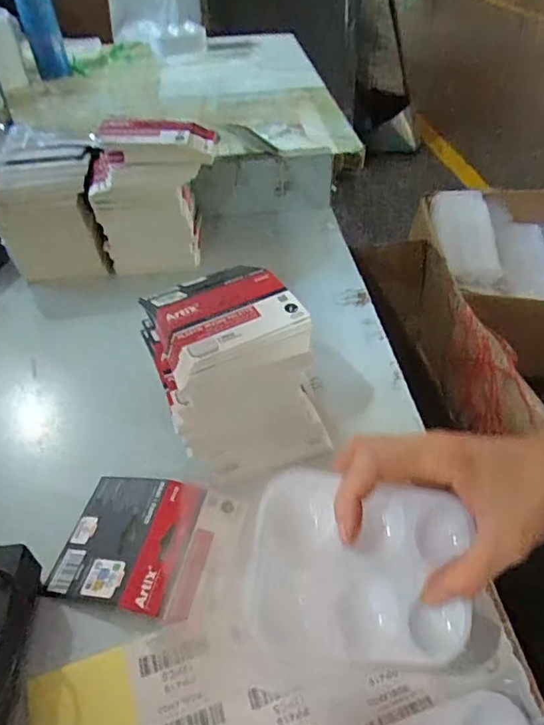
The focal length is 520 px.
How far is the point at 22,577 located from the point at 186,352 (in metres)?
0.187

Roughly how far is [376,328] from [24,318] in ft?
1.330

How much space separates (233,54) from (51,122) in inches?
18.19

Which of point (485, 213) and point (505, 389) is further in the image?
point (485, 213)

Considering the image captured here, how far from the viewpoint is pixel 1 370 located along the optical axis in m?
0.554

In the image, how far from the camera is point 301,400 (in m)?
0.423

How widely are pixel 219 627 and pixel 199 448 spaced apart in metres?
0.129

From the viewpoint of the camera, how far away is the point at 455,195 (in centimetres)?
115.7

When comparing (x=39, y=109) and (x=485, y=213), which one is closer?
(x=39, y=109)

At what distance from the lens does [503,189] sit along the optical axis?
1197 mm

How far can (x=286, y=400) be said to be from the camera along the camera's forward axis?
1.360ft

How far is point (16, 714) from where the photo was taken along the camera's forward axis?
12.05 inches

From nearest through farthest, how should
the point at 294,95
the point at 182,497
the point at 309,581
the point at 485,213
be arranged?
1. the point at 309,581
2. the point at 182,497
3. the point at 294,95
4. the point at 485,213

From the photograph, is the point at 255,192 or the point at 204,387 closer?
the point at 204,387

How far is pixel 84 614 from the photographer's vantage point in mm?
354

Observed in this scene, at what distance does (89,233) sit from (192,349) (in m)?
0.342

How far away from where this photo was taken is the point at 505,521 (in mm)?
256

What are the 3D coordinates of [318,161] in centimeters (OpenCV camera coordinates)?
(6.6, -28.5, 74.0)

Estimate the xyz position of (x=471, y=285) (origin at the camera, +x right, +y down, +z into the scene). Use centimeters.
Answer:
(40.9, -15.7, 105.7)

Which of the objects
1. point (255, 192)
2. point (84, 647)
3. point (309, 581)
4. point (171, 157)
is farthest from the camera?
point (255, 192)

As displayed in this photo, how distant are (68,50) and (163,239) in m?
0.771

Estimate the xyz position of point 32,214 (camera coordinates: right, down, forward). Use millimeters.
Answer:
(-278, -172, 607)

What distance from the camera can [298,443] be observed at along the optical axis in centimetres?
43.6
